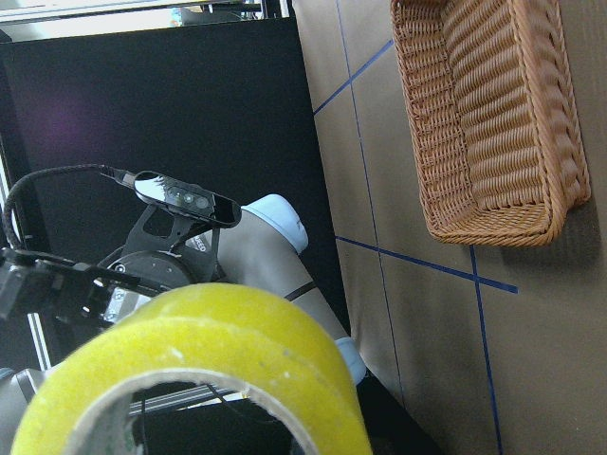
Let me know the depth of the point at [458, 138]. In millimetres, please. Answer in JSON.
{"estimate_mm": 586}
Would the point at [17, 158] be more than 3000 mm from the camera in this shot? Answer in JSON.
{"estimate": false}
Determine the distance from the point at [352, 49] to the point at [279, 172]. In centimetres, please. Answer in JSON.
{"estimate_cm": 51.9}
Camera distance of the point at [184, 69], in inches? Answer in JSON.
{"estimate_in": 52.3}
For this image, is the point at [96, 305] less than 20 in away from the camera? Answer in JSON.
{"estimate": true}
